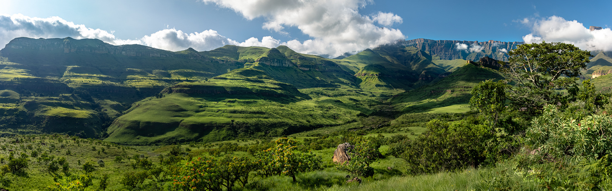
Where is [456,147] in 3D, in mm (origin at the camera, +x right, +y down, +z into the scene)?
(13049, 4511, 18625)

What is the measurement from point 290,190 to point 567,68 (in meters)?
29.2

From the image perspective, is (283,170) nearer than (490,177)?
No

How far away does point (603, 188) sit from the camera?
450 cm

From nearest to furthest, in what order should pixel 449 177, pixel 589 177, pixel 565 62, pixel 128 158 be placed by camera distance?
1. pixel 589 177
2. pixel 449 177
3. pixel 565 62
4. pixel 128 158

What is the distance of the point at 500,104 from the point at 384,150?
2478 centimetres

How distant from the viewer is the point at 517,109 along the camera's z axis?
19812 millimetres

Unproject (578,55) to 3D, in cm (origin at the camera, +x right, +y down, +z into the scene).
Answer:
(2525, -367, 1984)

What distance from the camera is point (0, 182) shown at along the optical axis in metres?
30.1

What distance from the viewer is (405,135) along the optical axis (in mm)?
60125

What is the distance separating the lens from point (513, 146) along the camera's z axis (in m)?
16.2

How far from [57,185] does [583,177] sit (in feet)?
93.4

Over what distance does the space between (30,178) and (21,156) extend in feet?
68.3

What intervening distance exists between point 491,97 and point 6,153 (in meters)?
93.3

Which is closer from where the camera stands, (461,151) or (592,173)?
(592,173)

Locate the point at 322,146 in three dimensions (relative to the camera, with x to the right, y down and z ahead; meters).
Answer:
(4.26, 12.94, 54.22)

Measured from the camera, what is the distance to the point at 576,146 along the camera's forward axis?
604cm

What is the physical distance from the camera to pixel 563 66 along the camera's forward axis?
2164 cm

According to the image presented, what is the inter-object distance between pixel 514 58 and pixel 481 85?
40.8ft

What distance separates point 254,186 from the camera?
18.2 m

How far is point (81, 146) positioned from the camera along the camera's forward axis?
76.6 m

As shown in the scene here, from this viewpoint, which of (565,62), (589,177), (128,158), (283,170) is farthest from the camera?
(128,158)
